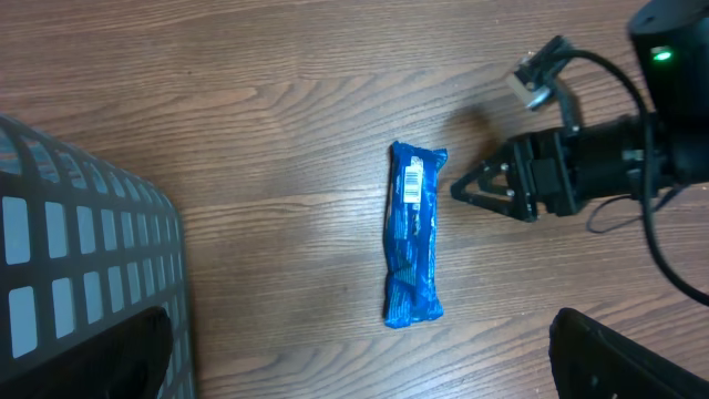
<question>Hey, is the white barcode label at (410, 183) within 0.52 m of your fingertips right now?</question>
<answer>yes</answer>
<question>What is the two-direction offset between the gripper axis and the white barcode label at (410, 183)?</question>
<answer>right by 0.055 m and down by 0.074 m</answer>
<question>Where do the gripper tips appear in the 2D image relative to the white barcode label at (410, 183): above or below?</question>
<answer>below</answer>
